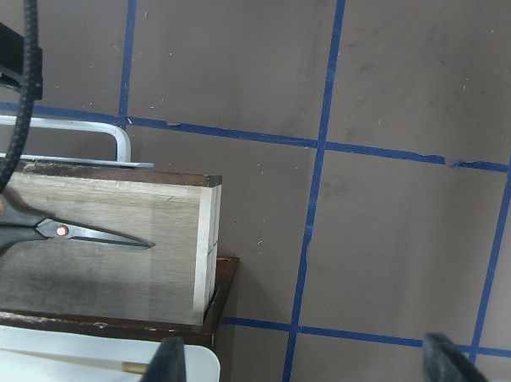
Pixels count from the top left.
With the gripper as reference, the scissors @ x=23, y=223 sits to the left.
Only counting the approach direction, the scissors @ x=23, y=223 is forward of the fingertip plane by 19.1 centimetres.
